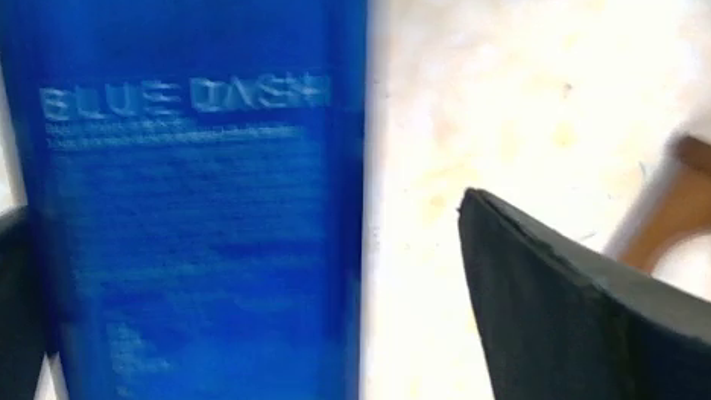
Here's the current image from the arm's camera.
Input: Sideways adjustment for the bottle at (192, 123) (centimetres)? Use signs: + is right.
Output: -1.1
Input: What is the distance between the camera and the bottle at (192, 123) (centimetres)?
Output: 10.5
